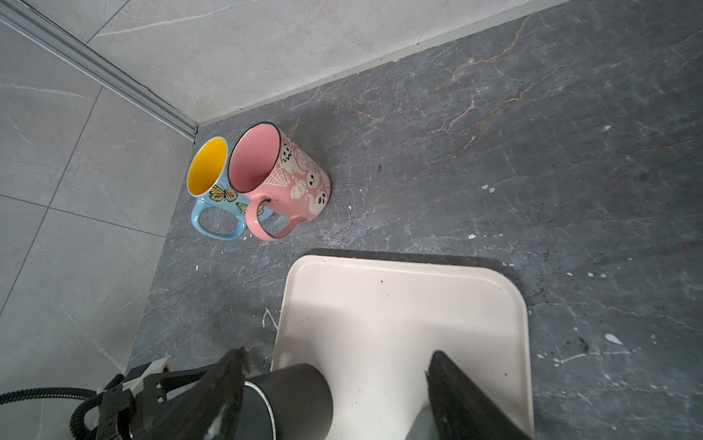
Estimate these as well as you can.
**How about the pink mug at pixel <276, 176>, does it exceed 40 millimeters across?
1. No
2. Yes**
2

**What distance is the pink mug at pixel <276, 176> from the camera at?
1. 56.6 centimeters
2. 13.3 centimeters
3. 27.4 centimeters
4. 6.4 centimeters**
3

